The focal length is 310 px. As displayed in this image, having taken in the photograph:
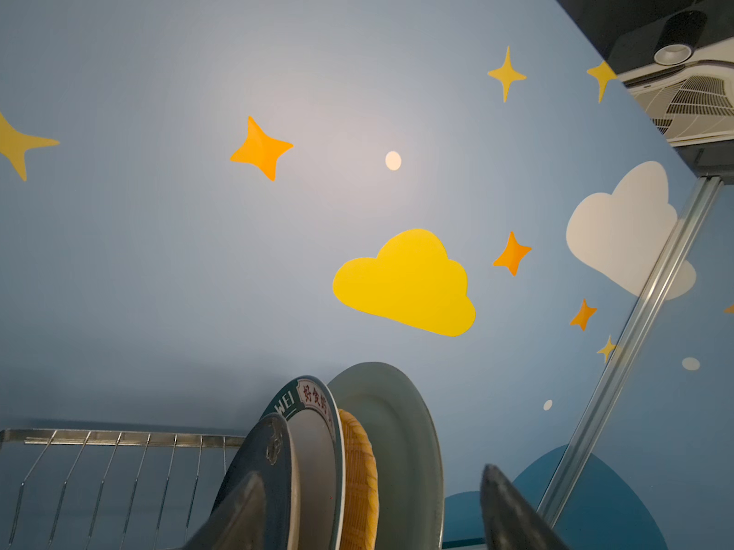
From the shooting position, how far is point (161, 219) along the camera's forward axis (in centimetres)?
31.3

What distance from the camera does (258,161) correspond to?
336 mm

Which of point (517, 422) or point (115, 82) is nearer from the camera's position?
point (115, 82)

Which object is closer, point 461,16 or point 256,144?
point 256,144

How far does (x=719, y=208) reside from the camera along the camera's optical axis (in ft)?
2.19

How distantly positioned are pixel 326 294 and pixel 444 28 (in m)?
0.33

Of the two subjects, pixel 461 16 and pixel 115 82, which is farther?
pixel 461 16

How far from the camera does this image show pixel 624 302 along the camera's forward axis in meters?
0.66

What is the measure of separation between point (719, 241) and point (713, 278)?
0.245 ft

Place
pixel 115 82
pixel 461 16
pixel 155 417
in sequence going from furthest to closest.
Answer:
pixel 461 16
pixel 155 417
pixel 115 82

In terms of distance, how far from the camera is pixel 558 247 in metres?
0.55

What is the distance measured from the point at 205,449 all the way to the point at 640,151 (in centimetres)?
83.5

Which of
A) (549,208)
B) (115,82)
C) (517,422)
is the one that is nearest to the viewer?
(115,82)

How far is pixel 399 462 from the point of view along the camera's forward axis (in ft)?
0.73

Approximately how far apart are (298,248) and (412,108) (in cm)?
21.2

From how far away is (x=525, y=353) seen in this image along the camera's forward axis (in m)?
0.57

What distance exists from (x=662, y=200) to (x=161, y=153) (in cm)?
86.0

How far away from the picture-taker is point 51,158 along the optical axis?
27.5cm

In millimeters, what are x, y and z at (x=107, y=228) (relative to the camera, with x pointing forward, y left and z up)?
(298, 244, 40)

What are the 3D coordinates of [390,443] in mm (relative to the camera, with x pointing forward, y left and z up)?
(239, -19, -128)

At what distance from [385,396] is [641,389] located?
2.399 feet

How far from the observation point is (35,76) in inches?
10.38

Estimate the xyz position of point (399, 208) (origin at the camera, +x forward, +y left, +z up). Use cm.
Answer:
(41.2, -4.3, 7.9)
